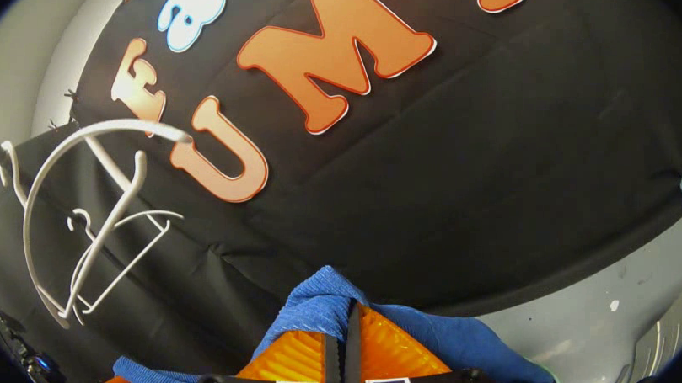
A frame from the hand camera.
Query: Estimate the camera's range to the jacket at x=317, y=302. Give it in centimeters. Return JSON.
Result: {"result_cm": 12.8}
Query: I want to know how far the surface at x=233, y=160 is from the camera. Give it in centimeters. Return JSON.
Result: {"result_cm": 70.1}
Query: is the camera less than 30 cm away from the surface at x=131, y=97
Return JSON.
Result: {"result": false}
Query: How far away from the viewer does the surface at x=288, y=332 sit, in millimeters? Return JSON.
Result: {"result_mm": 105}
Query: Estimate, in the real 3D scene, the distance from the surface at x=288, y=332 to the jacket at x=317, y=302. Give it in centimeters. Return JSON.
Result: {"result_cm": 2.7}
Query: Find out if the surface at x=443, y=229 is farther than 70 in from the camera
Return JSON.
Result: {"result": false}
